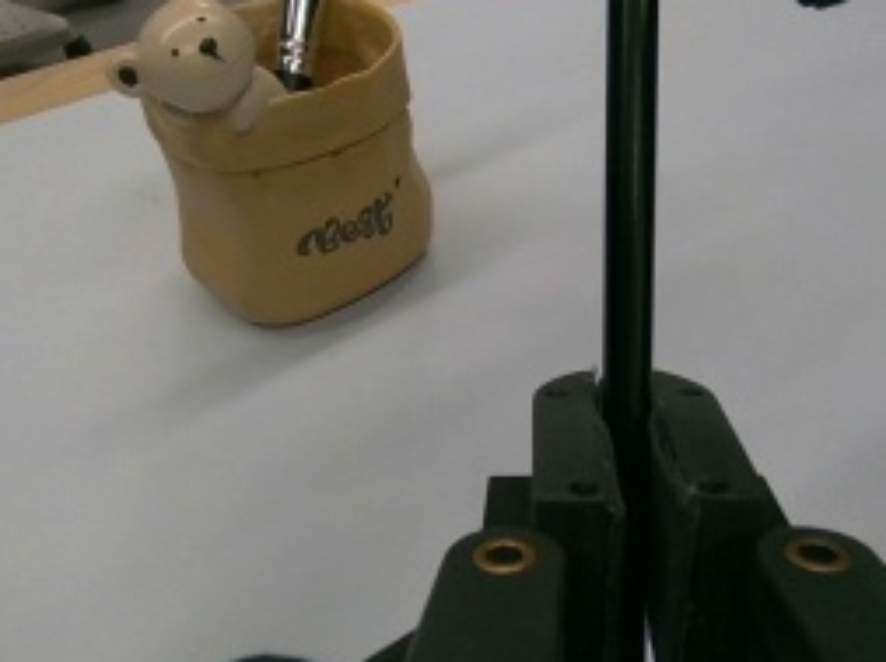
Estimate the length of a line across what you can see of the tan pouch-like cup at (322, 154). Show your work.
Actual size ≈ 7.3 cm
Edges: (177, 194), (411, 131)
Size in the image = √((411 - 177)² + (194 - 131)²) = 242 px
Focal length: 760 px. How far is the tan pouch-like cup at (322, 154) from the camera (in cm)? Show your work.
Depth = focal length · actual size / size in the image = 760 · 7.3 / 242 = 22.9 cm
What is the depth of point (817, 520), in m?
0.21
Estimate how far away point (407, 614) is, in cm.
19.0
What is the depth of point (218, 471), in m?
0.22
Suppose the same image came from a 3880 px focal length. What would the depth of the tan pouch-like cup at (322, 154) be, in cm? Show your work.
Depth = focal length · actual size / size in the image = 3880 · 7.3 / 242 = 117.0 cm
